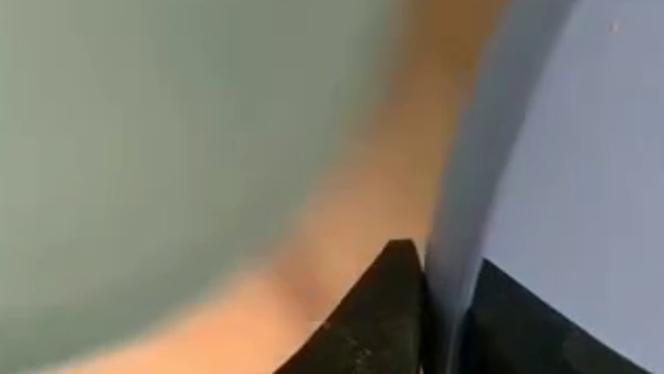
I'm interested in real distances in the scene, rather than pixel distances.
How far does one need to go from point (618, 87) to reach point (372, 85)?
0.070m

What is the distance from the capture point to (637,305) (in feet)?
0.456

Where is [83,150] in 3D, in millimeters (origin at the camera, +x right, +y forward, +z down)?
(-59, 164, -9)

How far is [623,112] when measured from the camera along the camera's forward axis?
113mm

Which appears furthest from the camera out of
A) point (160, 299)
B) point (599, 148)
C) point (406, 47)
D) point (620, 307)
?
point (160, 299)

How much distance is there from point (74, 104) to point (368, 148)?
0.071m

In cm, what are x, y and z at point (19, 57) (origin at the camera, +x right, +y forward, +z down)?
(-6.8, 15.2, -2.9)

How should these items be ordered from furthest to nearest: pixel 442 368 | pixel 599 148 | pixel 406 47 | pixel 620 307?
pixel 406 47, pixel 620 307, pixel 599 148, pixel 442 368

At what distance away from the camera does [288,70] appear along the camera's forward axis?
163 millimetres

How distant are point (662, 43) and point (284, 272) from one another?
11.4 centimetres

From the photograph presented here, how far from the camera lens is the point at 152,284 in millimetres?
183

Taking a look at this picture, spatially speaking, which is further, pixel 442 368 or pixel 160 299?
pixel 160 299

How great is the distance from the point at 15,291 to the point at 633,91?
0.152 meters

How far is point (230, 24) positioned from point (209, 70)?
1.2 centimetres

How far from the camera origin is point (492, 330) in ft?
0.243

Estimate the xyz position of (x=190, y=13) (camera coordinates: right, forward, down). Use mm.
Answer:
(-32, 153, -39)

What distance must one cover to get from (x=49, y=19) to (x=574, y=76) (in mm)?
111

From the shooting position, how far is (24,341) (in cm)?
18.3

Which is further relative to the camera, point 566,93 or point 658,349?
point 658,349

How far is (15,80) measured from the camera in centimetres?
15.4

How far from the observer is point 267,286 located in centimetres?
18.9

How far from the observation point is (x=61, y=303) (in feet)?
0.593

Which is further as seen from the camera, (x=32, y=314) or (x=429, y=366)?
(x=32, y=314)
